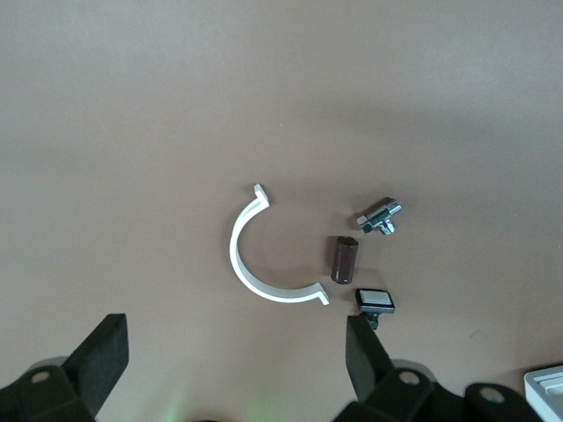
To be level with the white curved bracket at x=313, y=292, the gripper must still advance 36.3 cm.
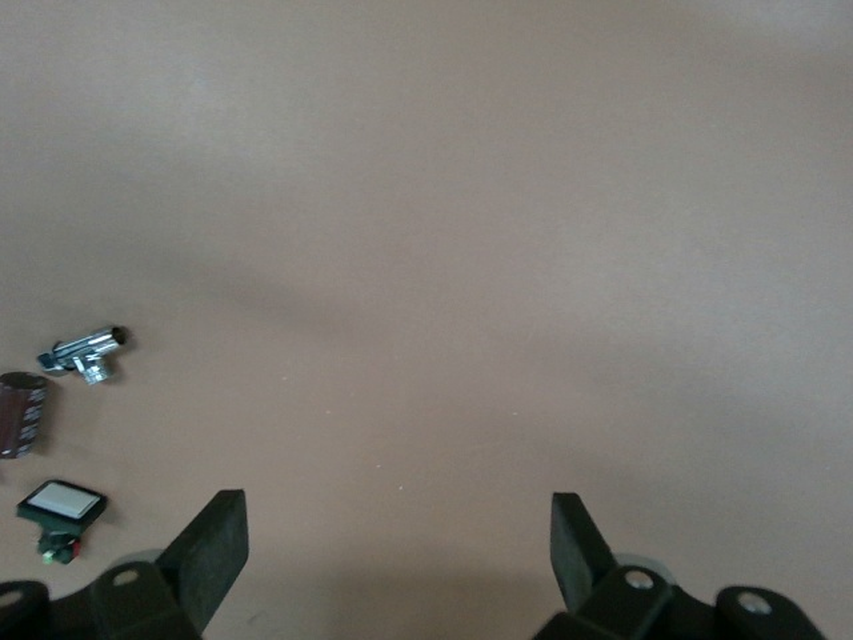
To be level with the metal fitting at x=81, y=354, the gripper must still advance 21.6 cm.
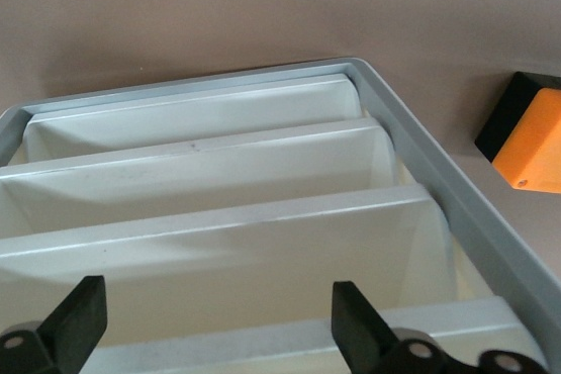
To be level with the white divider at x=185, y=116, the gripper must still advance 15.5 cm.
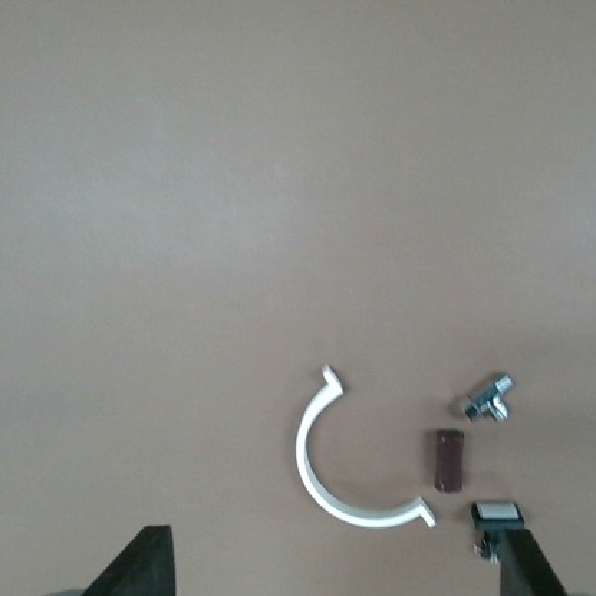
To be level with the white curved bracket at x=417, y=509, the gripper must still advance 41.7 cm.
